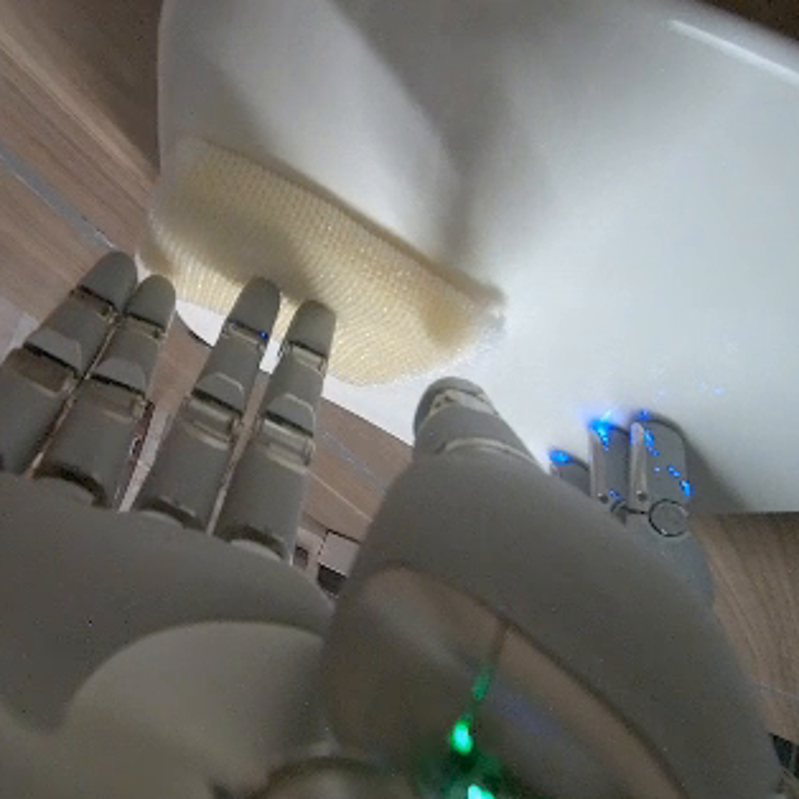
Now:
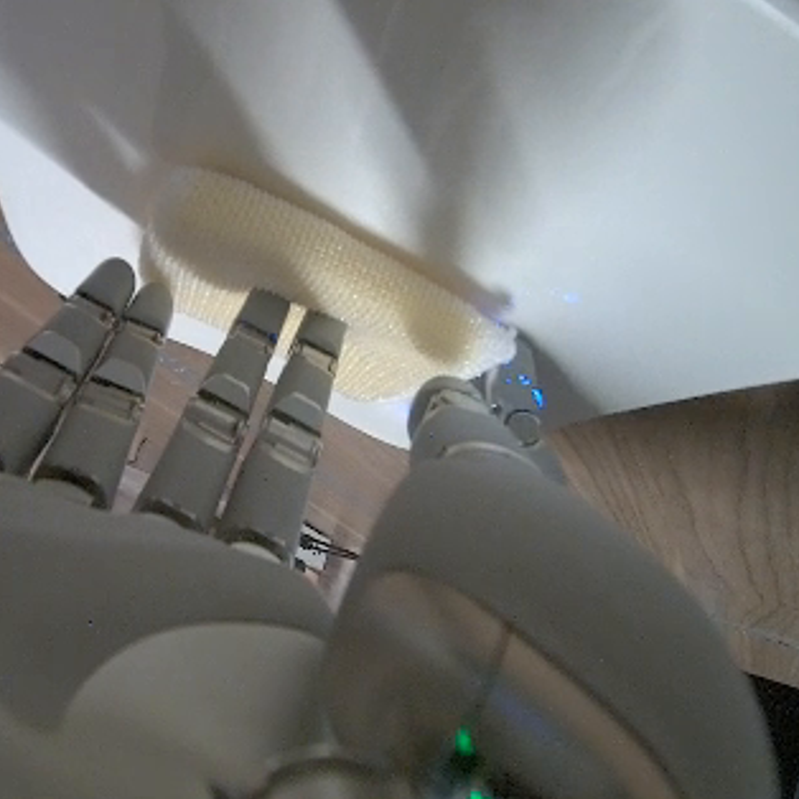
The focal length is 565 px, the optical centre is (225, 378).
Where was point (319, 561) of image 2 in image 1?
hidden
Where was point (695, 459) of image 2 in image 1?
out of view
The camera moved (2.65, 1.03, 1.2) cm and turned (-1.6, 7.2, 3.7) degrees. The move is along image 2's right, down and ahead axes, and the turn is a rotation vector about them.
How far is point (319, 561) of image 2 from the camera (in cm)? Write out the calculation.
Match in image 1: hidden, so can't triangulate
Estimated depth: about 81.9 cm
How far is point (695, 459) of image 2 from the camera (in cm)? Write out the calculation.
Match in image 1: out of view, so can't triangulate
Estimated depth: about 21.7 cm
